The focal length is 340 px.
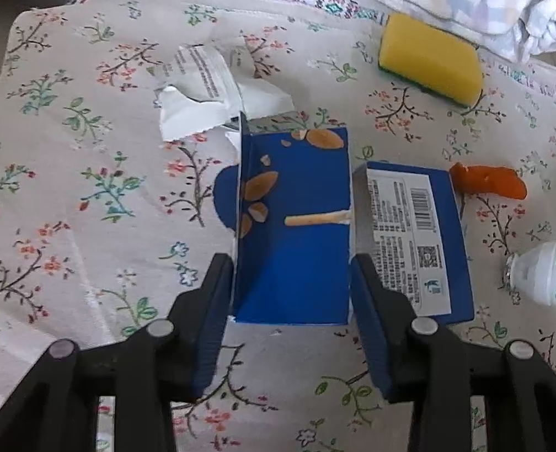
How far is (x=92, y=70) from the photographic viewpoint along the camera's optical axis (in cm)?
20.3

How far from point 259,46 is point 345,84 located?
72 millimetres

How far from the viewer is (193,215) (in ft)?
0.578

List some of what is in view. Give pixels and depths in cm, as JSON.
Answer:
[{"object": "yellow sponge", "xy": [432, 67], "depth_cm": 21.7}, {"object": "torn blue snack box", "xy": [294, 219], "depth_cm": 14.5}, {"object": "orange peel", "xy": [490, 180], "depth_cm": 19.5}]

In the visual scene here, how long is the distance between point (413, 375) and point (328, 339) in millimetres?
95

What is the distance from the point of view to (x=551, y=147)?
0.794 feet

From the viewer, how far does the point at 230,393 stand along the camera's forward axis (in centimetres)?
14.5

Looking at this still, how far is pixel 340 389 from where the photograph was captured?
0.151 m

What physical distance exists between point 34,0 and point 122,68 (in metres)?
0.971

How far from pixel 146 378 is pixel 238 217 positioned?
0.294ft

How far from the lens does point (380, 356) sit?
0.080 m

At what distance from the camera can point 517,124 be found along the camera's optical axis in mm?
238

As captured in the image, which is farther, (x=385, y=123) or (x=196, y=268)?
(x=385, y=123)

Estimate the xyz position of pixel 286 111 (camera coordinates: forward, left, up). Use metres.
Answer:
(0.196, -0.005, 0.068)

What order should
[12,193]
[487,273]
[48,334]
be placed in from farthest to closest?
[487,273] > [12,193] > [48,334]

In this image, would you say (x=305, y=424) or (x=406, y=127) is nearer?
(x=305, y=424)

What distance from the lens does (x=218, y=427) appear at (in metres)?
0.137

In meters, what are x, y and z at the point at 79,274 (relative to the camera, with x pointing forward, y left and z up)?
(0.154, 0.103, -0.028)
